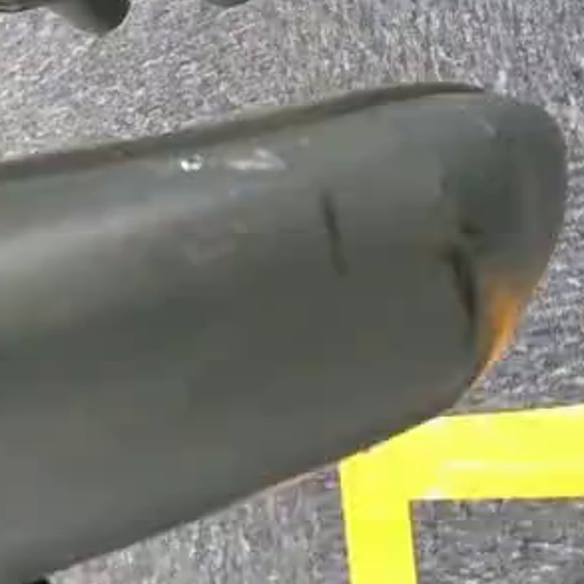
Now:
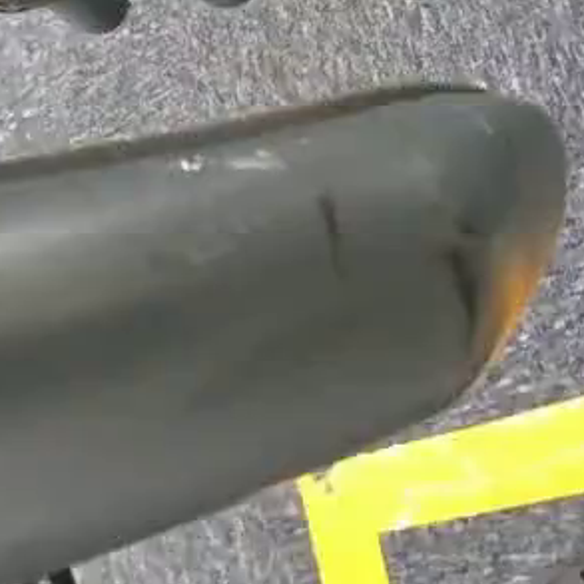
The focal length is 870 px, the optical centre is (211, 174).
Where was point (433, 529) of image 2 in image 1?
[466, 505]
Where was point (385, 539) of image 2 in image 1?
[416, 507]
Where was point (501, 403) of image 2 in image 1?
[554, 392]
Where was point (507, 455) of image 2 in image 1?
[553, 445]
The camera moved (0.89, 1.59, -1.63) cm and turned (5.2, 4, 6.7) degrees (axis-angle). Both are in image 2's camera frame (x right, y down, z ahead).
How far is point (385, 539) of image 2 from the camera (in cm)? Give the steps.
Match in image 1: (416, 507)
Lens distortion: small
Without the rotation = (416, 507) rotated by (-5.2, -4, -6.7) degrees = (402, 571)
Shift in y = 571 − 539 = 32 px
Pixels from centre = 571 − 174 = 397 px
Depth = (focal length × move down − pixels from centre × move ahead) / shift = (870 × 1.59 − 397 × (-1.63)) / 32 = (1383.3 − (-647.11)) / 32 = 2030.41 / 32 = 63.5 cm
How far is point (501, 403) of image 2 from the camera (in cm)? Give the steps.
Match in image 1: (554, 392)
Lens distortion: small
Without the rotation = (554, 392) rotated by (-5.2, -4, -6.7) degrees = (521, 433)
Shift in y = 433 − 403 = 30 px
Pixels from centre = 433 − 174 = 259 px
Depth = (focal length × move down − pixels from centre × move ahead) / shift = (870 × 1.59 − 259 × (-1.63)) / 30 = (1383.3 − (-422.17)) / 30 = 1805.47 / 30 = 60.2 cm
